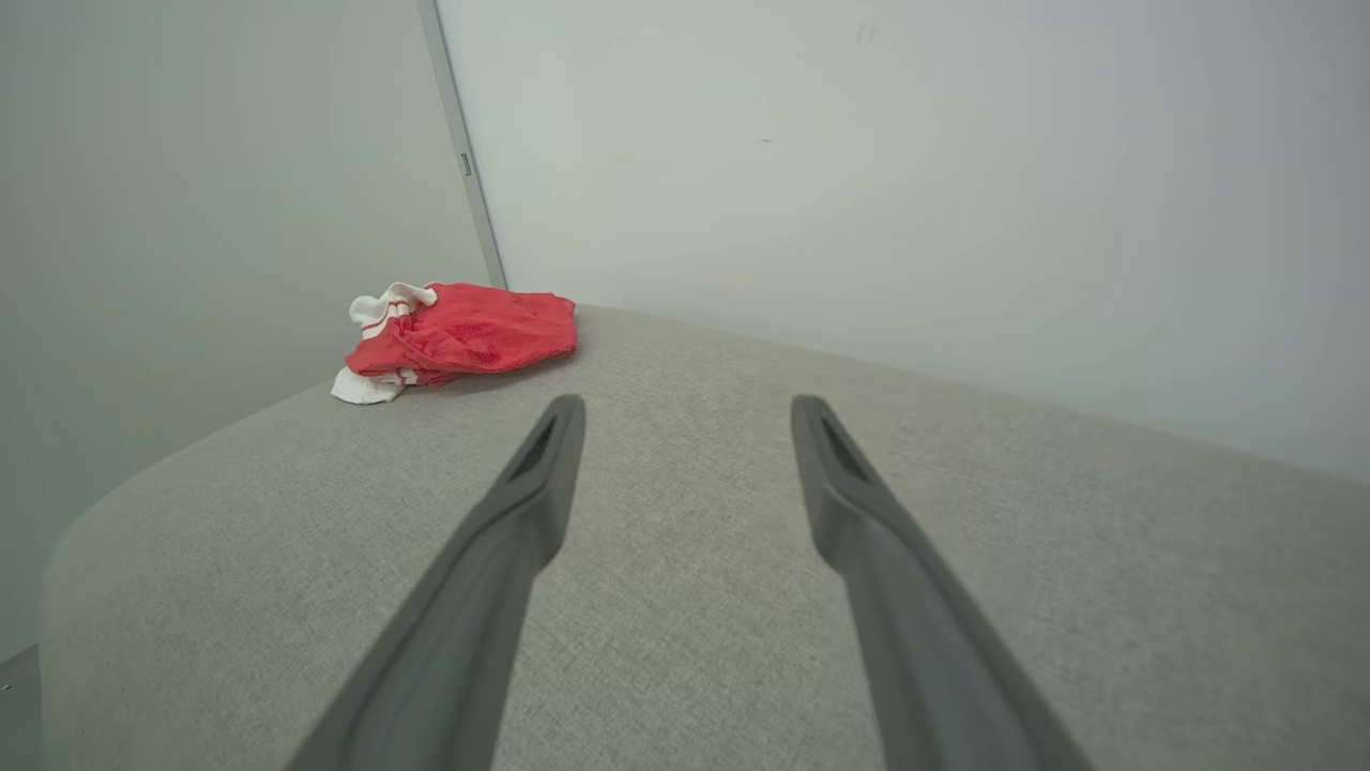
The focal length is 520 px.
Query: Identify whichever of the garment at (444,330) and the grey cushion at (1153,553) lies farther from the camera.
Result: the garment
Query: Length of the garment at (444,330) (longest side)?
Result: 19.7cm
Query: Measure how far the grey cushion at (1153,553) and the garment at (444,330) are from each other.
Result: 46.9cm
